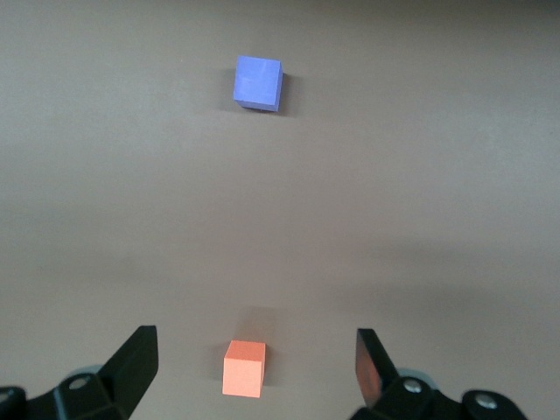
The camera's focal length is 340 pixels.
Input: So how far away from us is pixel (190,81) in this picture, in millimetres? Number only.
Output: 531
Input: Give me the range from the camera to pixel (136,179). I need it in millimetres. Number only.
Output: 558
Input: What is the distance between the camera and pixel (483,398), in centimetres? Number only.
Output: 9.6
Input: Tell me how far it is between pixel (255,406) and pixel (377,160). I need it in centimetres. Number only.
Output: 48.1
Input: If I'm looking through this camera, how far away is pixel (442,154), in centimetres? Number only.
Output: 52.6
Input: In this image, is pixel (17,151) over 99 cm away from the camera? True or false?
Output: False.
